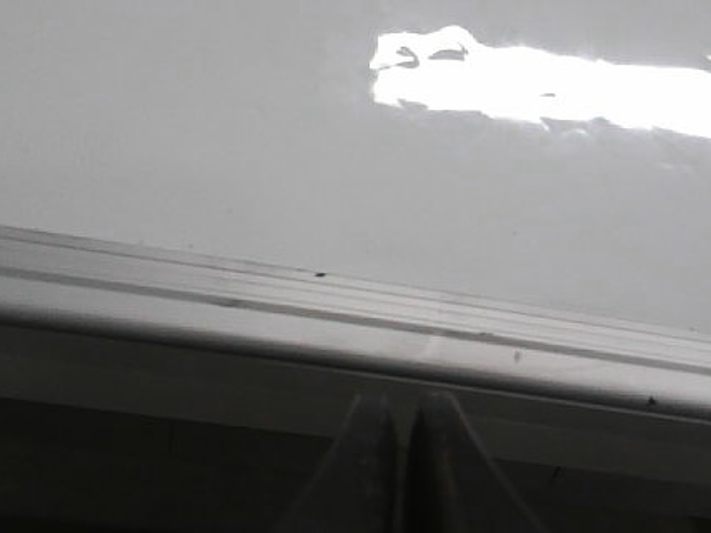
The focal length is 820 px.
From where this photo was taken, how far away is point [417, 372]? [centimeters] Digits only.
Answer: 18.4
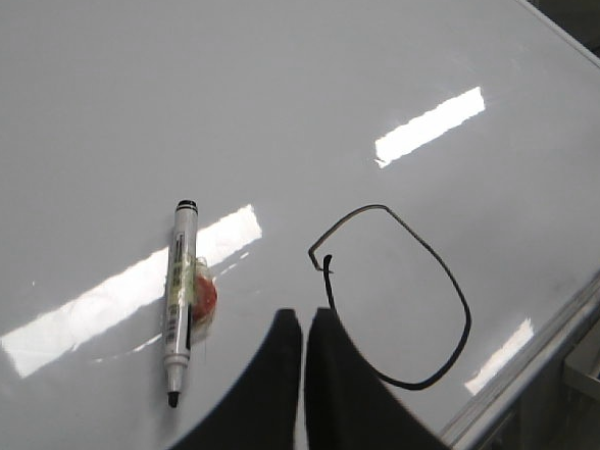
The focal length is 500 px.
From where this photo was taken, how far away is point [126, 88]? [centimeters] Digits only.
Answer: 41.8
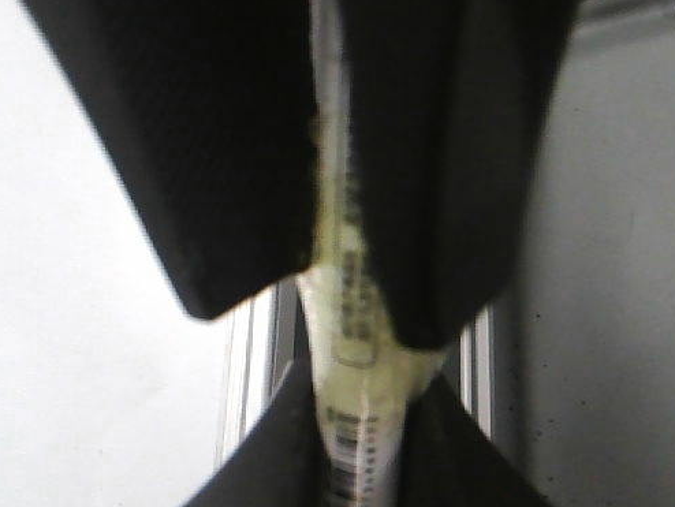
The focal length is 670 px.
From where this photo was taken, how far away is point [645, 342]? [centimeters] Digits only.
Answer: 99.2
